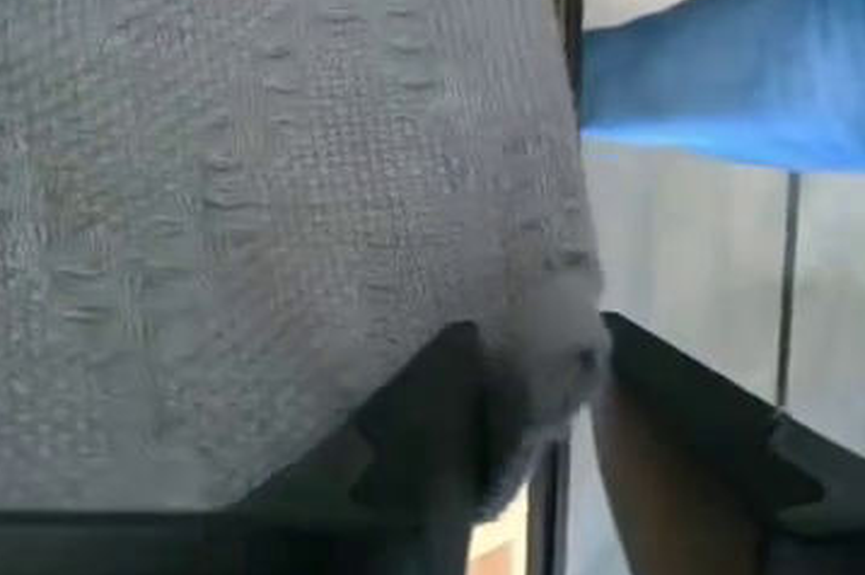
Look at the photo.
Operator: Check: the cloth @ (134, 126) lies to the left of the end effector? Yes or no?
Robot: yes
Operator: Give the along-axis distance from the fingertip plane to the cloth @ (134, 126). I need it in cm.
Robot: around 1.5cm
